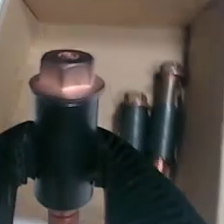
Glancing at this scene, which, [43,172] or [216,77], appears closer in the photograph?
[43,172]

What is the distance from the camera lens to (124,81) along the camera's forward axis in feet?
0.930

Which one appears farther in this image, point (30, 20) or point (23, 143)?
point (30, 20)

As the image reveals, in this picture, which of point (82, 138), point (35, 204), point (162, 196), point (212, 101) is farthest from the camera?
point (35, 204)

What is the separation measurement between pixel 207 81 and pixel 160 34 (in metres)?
0.064

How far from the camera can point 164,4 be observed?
263 millimetres

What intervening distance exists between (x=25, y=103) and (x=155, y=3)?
11.8 centimetres

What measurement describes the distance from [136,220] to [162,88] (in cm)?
17.6

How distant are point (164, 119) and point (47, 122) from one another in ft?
0.469

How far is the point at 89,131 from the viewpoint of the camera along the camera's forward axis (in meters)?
0.125

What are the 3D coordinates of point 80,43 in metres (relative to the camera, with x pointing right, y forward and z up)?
(-0.024, 0.300, 0.053)

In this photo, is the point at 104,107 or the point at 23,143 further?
the point at 104,107

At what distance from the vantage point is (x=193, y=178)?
230mm

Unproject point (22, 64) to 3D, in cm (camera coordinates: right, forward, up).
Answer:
(-6.6, 28.6, 3.5)

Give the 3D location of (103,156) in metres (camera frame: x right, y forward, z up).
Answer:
(-0.003, 0.125, -0.014)

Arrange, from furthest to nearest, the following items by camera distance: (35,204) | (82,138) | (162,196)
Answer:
(35,204) → (82,138) → (162,196)

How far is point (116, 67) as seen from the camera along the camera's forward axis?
288 millimetres

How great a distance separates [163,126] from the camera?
0.251 m

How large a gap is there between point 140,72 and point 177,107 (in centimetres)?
4.3

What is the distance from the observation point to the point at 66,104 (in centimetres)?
11.5

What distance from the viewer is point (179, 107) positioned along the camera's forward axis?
0.258m

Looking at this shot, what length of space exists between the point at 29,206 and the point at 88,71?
0.177 metres

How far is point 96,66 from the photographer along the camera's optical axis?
292 mm
